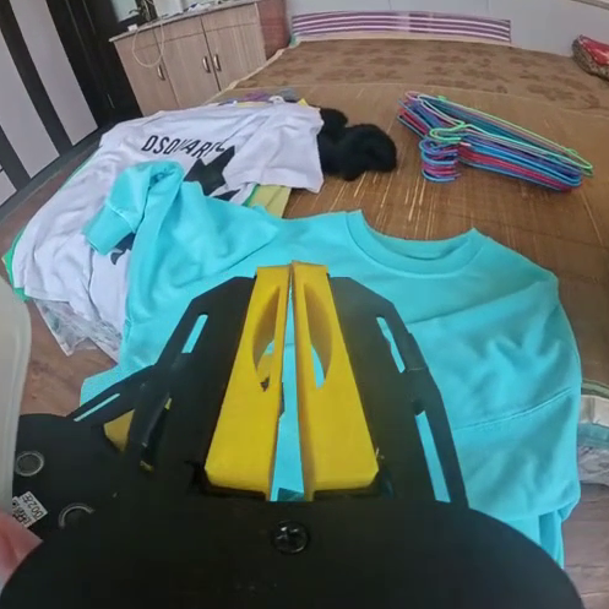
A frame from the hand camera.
- If I'm looking through this camera, how far away is the spot at pixel (441, 21)? Tell me briefly.
- The spot at pixel (441, 21) sits 161.0 centimeters from the camera.
- Which has more distance from the camera: the spot at pixel (370, 215) or the spot at pixel (425, 319)? Use a full sentence.
- Measured from the camera, the farther of the spot at pixel (425, 319) and the spot at pixel (370, 215) is the spot at pixel (370, 215).
- Work out how much farther the spot at pixel (85, 38) lies from the camera than the spot at pixel (402, 75) does. Use a full sentence.
- The distance from the camera to the spot at pixel (85, 38) exceeds that to the spot at pixel (402, 75) by 104.1 centimeters.
- Are the camera and the spot at pixel (501, 195) more than 36 centimeters apart? Write 1 for yes and 0 for no.
- 1
